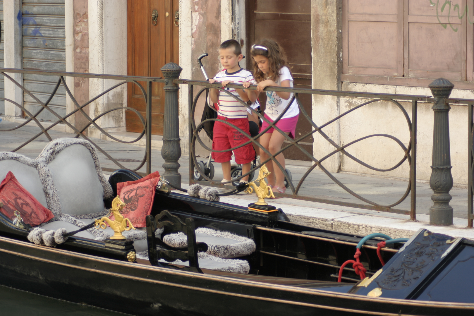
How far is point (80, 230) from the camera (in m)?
8.11
